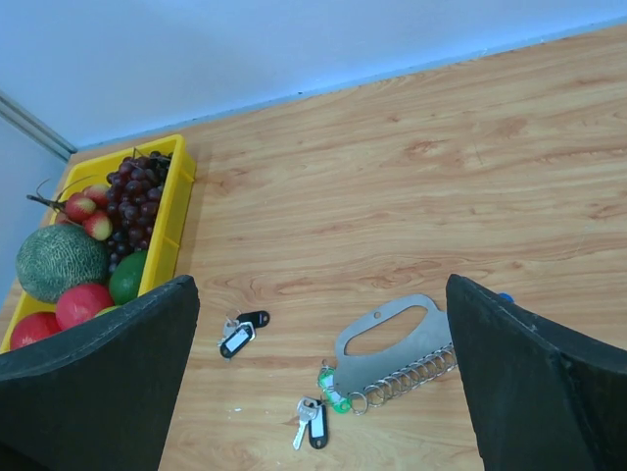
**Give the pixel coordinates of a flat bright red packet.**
Not in the image

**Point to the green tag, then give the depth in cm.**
column 332, row 391, 45 cm

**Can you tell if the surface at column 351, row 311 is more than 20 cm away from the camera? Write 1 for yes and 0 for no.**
1

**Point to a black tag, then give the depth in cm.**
column 313, row 422, 45 cm

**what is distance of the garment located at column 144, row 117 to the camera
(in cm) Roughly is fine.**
Not in this picture

